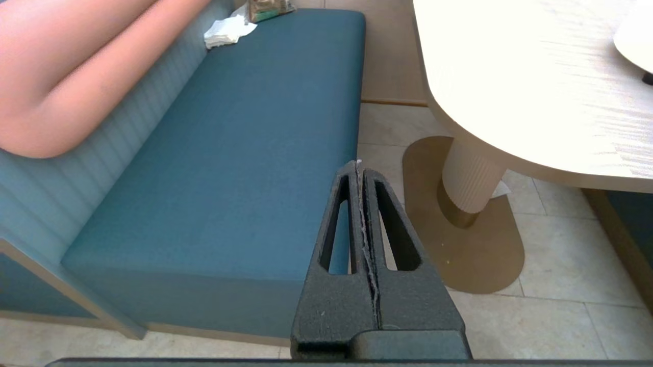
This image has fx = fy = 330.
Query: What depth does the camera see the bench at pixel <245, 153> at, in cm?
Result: about 68.5 cm
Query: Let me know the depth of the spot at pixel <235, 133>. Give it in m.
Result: about 0.729 m
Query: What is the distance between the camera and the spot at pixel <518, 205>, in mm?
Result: about 1215 mm
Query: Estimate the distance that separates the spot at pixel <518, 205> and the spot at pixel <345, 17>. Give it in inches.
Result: about 36.3 in
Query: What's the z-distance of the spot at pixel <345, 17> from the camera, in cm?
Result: about 116.0 cm
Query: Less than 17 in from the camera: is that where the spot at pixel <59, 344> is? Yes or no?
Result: no
